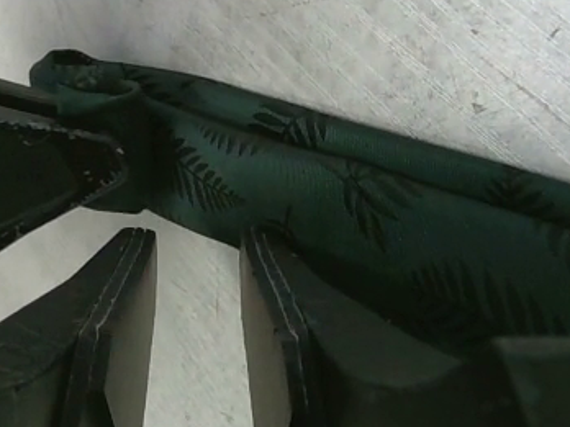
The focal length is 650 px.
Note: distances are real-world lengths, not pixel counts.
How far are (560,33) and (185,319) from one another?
127 mm

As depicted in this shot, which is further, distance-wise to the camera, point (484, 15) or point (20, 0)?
point (20, 0)

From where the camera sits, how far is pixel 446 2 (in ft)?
0.38

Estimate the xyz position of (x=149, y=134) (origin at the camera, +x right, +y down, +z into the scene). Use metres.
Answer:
(-0.034, -0.020, 0.159)

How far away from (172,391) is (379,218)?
4.29 inches

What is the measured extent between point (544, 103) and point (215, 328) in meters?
0.11

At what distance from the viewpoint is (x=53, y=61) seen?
167 mm

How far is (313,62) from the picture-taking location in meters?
0.14

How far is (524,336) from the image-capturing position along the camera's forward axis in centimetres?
11.4

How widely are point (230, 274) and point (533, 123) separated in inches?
3.46

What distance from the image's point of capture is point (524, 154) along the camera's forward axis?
0.11 m

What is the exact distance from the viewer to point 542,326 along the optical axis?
0.368 feet

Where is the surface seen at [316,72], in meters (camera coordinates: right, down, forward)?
(0.007, -0.030, 0.137)

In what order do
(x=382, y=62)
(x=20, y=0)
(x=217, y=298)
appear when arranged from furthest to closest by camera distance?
(x=20, y=0) → (x=217, y=298) → (x=382, y=62)

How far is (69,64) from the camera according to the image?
0.17 meters

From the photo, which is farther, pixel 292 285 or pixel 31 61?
pixel 31 61

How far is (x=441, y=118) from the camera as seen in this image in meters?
0.12
